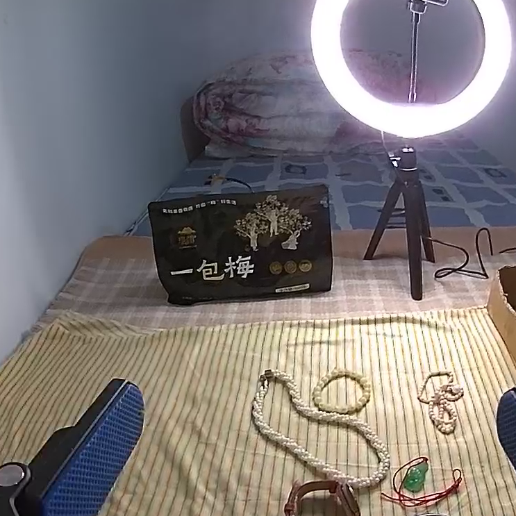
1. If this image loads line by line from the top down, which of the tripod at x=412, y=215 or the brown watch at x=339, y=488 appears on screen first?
The tripod
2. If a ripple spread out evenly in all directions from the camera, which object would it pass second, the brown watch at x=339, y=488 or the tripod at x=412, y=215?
The tripod
